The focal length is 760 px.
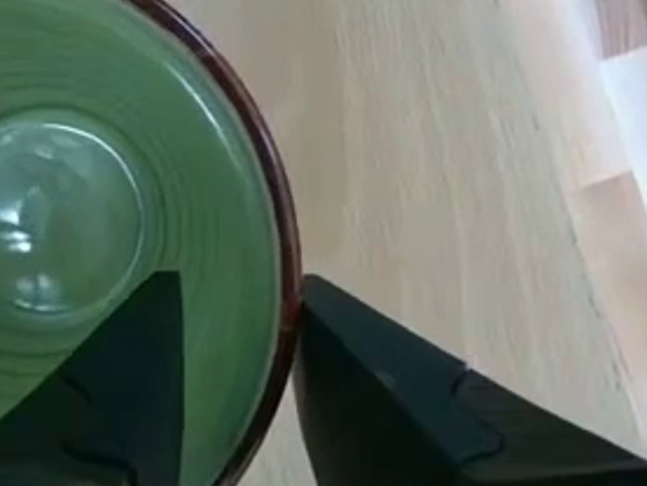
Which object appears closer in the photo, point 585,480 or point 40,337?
point 585,480

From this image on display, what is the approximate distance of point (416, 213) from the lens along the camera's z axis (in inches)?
14.82

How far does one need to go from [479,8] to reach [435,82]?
0.042 meters

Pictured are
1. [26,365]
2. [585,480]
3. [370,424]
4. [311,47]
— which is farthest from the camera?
[311,47]

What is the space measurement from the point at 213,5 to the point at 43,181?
21.7 cm

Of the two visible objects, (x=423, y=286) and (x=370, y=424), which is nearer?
(x=370, y=424)

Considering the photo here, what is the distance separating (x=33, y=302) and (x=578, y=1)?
12.72 inches

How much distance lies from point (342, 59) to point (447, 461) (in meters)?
0.311

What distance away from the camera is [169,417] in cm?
8.2

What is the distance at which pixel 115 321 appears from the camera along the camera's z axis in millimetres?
83

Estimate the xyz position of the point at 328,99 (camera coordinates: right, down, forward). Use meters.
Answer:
(0.001, -0.068, 0.360)

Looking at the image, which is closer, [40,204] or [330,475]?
[330,475]

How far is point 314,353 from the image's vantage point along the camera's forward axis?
97 millimetres

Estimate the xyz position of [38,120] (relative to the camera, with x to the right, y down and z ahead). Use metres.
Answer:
(-0.056, -0.024, 0.142)

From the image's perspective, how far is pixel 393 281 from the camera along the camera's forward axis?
379 millimetres

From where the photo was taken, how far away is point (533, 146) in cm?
38.8

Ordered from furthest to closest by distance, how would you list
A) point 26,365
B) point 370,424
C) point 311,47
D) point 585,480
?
point 311,47 → point 26,365 → point 370,424 → point 585,480

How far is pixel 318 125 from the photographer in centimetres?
36.0

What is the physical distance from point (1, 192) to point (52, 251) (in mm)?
16

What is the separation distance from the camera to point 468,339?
0.391 metres

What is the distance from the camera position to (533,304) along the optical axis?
1.307ft

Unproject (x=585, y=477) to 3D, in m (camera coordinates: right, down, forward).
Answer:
(0.015, 0.014, 0.050)
